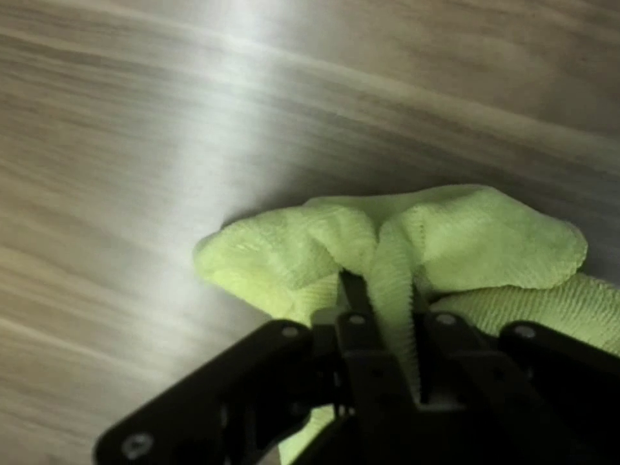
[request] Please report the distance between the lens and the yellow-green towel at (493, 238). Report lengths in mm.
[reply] 160 mm
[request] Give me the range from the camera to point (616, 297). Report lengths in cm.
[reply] 15.5 cm
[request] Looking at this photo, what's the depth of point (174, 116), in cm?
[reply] 21.3 cm
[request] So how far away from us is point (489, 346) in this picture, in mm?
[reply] 118 mm
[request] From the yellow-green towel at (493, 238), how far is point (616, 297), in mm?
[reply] 41 mm
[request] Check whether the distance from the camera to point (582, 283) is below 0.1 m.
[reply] no
